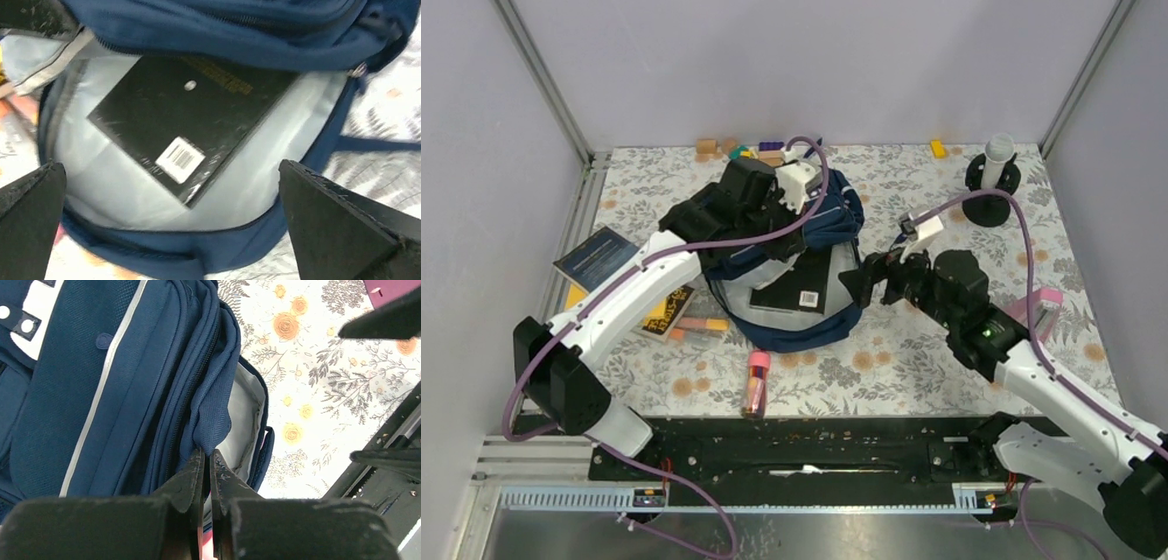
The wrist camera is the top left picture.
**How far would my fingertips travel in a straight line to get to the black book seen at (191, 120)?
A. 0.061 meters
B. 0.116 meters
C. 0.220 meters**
C.

